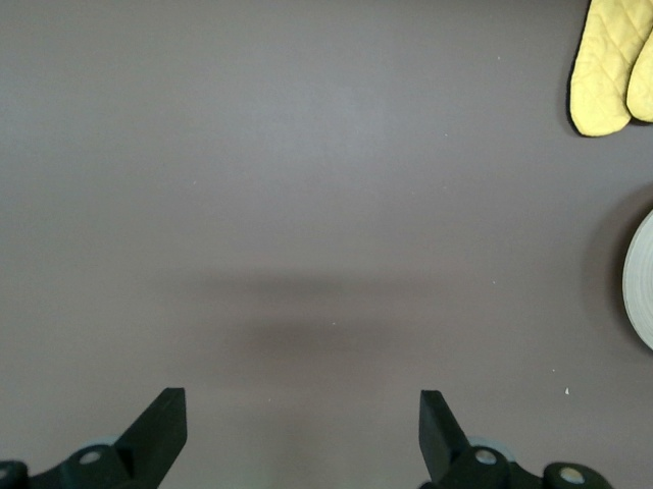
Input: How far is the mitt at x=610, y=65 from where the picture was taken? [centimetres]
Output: 54.7 centimetres
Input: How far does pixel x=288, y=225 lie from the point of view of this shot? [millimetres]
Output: 583 millimetres
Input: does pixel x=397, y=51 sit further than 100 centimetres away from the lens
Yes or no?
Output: No
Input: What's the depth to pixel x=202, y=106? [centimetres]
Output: 55.8 centimetres
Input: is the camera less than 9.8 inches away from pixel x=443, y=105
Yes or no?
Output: No
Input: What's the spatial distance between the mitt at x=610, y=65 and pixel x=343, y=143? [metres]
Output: 0.387 metres
